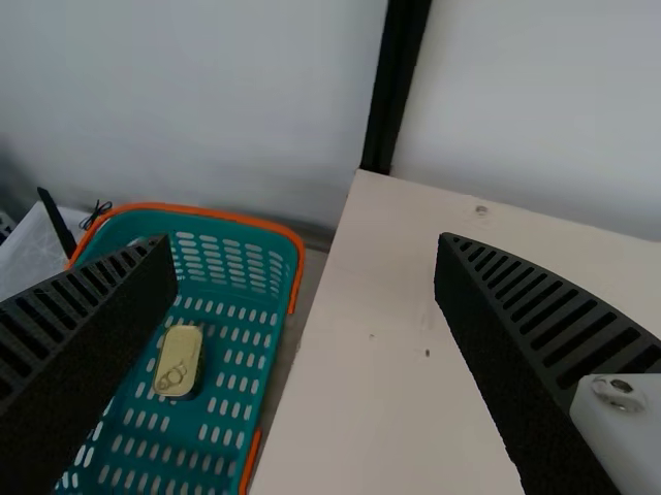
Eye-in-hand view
Between the point at <559, 25> and the point at <368, 173>, the one lying at greater depth is the point at <368, 173>.
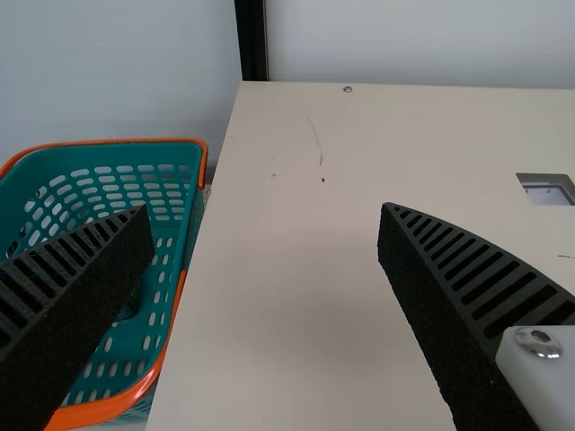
Between the point at <361, 411> and the point at <505, 295>, the one lying at greater depth is the point at <361, 411>.
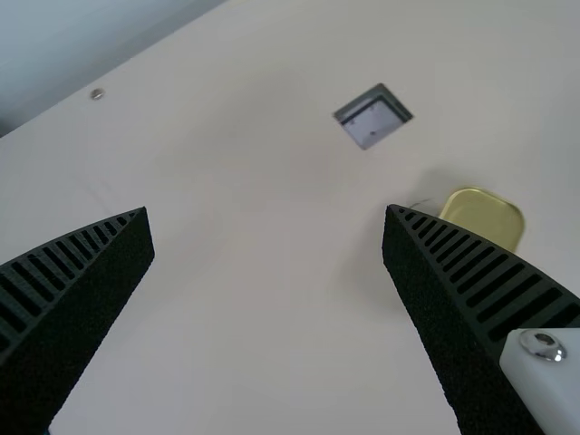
Between the point at <37, 108> and the point at <460, 380>, the one lying at greater depth is the point at <37, 108>.
